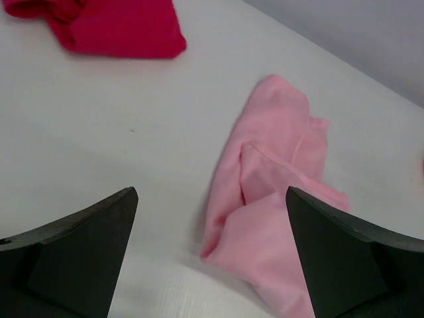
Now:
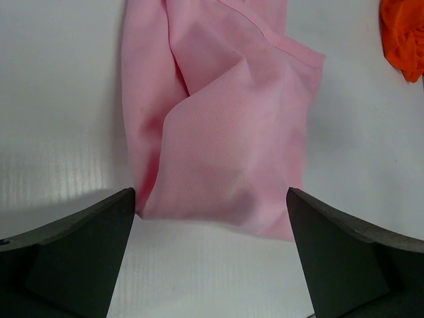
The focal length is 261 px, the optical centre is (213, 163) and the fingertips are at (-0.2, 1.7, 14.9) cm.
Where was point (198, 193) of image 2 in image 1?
[237, 258]
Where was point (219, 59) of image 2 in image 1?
[263, 190]
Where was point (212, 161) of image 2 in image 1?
[248, 242]
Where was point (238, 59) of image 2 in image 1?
[274, 190]
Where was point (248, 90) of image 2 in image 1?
[276, 208]
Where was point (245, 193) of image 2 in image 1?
[267, 266]
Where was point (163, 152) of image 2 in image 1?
[223, 232]
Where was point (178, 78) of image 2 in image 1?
[241, 198]
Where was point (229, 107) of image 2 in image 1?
[263, 214]
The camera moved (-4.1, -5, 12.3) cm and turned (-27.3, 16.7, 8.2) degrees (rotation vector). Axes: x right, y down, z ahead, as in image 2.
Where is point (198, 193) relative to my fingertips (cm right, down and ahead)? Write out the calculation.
In image 1: (237, 258)
Lens distortion: small
Without the rotation = (237, 258) rotated by (27.3, -16.7, -8.2) degrees = (164, 131)
Parallax in y = 131 - 193 = -62 px
Pixels from centre = 131 - 163 = -32 px
Depth = (focal length · move down - pixels from centre · move ahead) / parallax = (261 · (-5) - (-32) · 12.3) / (-62) = (-1305 - (-393.6)) / (-62) = -911.4 / (-62) = 14.7 cm
Right of the camera = (x - centre x) · depth / focal length = (198 - 213) · 14.7 / 261 = -0.8 cm
Down from the camera = (y - centre y) · depth / focal length = (193 - 163) · 14.7 / 261 = 1.7 cm
Offset = (right, down, depth) - fingertips = (-0.8, 1.7, 14.7) - (-0.2, 1.7, 14.9) = (-0.6, 0.0, -0.2) cm
Between the fingers? yes
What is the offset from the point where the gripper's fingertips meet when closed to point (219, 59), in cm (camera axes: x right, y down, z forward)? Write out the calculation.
In image 1: (263, 190)
Lens distortion: small
Without the rotation = (263, 190) rotated by (27.3, -16.7, -8.2) degrees = (180, 58)
Parallax in x = 180 - 219 = -39 px
Pixels from centre = 180 - 213 = -33 px
Depth = (focal length · move right - pixels from centre · move ahead) / parallax = (261 · (-4.1) - (-33) · 12.3) / (-39) = (-1070.1 - (-405.9)) / (-39) = -664.2 / (-39) = 17.0 cm
Right of the camera = (x - centre x) · depth / focal length = (219 - 213) · 17.0 / 261 = 0.4 cm
Down from the camera = (y - centre y) · depth / focal length = (59 - 163) · 17.0 / 261 = -6.8 cm
Offset = (right, down, depth) - fingertips = (0.4, -6.8, 17.0) - (-0.2, 1.7, 14.9) = (0.6, -8.5, 2.1) cm
Between the fingers? no
